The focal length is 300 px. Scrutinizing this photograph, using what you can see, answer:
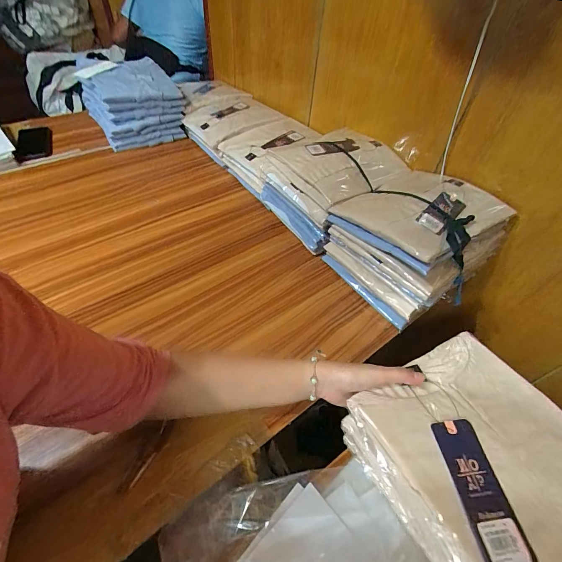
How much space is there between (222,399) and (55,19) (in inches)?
85.98

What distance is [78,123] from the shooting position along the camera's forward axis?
1.056m

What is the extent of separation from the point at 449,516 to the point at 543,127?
579 mm

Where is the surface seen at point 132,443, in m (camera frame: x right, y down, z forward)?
(-0.201, 0.219, 0.405)

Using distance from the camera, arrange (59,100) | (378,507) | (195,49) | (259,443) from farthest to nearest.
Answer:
(59,100) → (195,49) → (259,443) → (378,507)

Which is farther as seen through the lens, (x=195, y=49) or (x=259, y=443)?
(x=195, y=49)

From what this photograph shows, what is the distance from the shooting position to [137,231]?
2.249 feet

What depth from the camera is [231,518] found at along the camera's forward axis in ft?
1.172

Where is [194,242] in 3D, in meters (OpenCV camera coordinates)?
(-0.195, -0.087, 0.674)

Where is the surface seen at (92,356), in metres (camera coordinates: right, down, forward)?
(-0.173, 0.069, 0.275)

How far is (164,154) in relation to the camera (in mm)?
914

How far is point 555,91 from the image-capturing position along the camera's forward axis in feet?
1.496

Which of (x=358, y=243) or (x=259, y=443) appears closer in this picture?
(x=259, y=443)

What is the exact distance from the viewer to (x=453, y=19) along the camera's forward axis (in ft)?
1.568

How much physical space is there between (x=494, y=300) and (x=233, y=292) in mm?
561

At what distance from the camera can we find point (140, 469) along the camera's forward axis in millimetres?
381

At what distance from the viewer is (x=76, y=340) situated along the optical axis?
268mm

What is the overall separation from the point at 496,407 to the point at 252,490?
30.8cm

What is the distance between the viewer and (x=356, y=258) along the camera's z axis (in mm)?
557

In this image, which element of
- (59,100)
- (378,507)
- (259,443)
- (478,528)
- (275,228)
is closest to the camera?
(478,528)

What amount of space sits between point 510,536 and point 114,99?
1087 mm

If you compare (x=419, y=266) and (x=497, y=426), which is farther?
(x=419, y=266)

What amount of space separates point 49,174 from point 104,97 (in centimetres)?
25.2
